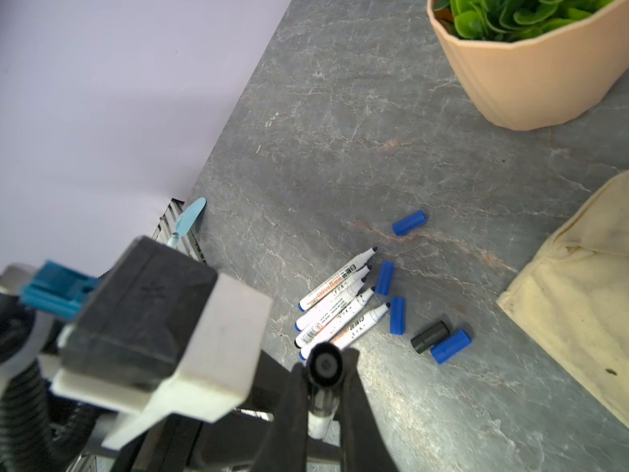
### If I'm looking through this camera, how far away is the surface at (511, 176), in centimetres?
23.5 cm

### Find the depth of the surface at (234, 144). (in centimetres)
55.7 cm

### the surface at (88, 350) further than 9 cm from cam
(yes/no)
no

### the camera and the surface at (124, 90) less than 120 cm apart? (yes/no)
yes

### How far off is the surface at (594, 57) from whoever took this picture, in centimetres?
14.5 cm

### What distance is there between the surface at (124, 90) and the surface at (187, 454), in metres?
0.612 m

